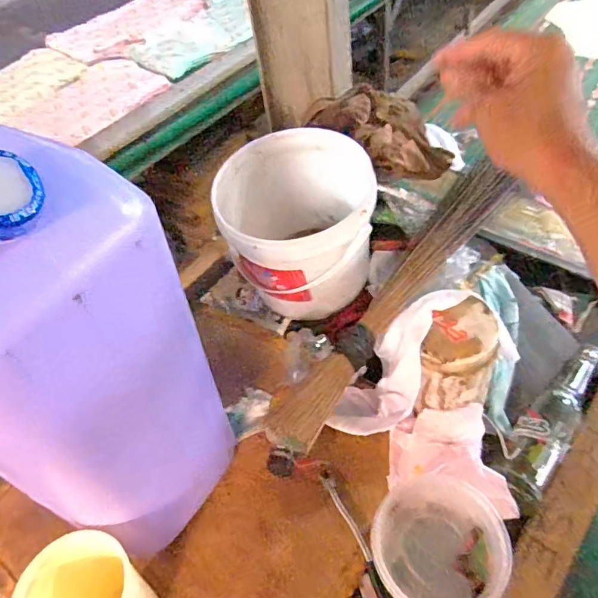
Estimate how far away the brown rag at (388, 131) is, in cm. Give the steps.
Edges: (322, 98), (439, 178)
True span ≈ 22.7 cm
Span in pixels = √((439 - 322)² + (178 - 98)²) = 142 px
Focal length ≈ 470 px
Depth = focal length × true span / span in pixels = 470 × 22.7 / 142 = 75.1 cm
